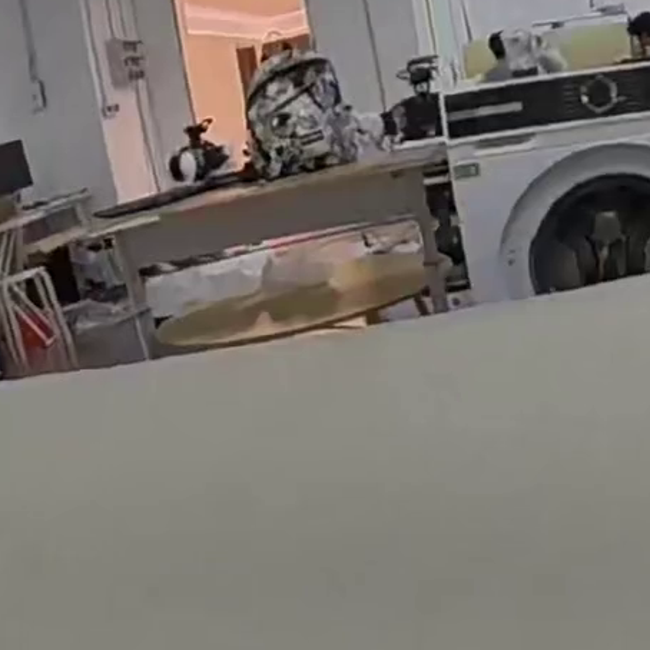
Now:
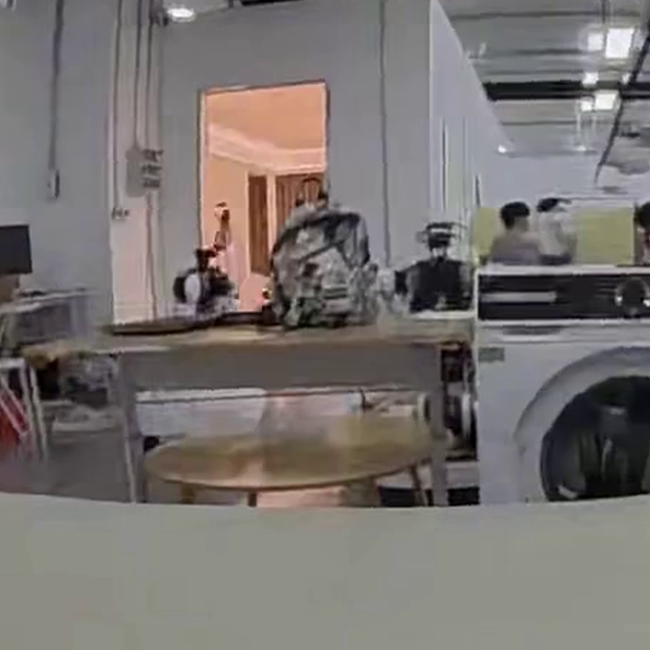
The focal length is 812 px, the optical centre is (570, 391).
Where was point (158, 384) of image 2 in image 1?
[160, 259]
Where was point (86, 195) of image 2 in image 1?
[73, 98]
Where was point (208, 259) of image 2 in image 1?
[199, 135]
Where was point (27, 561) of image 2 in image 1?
[35, 430]
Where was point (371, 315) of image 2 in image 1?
[350, 153]
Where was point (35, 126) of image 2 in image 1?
[10, 43]
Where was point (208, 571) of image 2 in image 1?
[197, 405]
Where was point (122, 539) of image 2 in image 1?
[121, 394]
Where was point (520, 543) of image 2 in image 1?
[489, 336]
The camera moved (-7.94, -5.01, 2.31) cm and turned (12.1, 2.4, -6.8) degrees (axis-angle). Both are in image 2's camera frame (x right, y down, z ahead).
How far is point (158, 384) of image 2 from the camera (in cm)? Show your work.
Match in image 1: (160, 259)
Lens distortion: too large to triangulate
Depth: about 165.0 cm
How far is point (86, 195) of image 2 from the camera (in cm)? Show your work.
Match in image 1: (73, 98)
Lens distortion: too large to triangulate
Depth: about 542.5 cm
